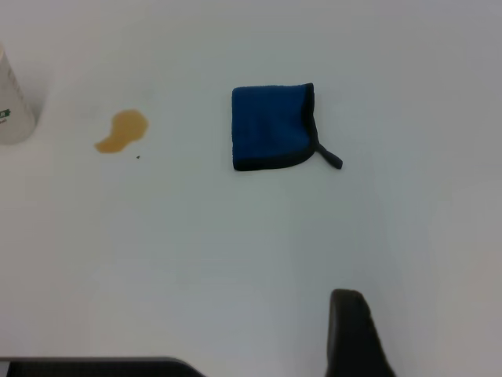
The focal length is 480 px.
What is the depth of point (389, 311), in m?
0.48
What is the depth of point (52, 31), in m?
0.73
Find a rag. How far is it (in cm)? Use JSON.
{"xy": [271, 126], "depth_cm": 59.6}
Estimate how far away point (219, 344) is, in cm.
47.1
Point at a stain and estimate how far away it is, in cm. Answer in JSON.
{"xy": [121, 132], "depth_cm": 61.8}
